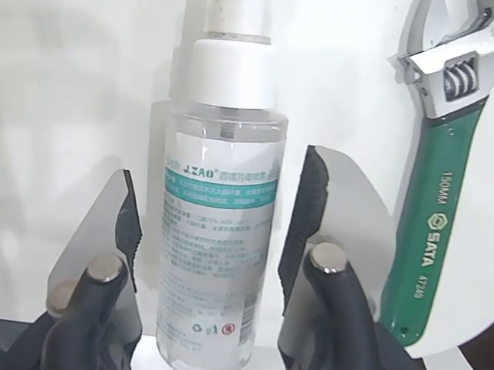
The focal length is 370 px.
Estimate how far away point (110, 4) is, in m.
0.12
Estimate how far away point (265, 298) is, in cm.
16.6
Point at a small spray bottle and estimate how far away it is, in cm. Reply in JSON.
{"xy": [224, 140], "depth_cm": 10.0}
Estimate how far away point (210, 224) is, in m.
0.11
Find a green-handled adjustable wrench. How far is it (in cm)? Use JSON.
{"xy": [452, 70], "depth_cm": 12.5}
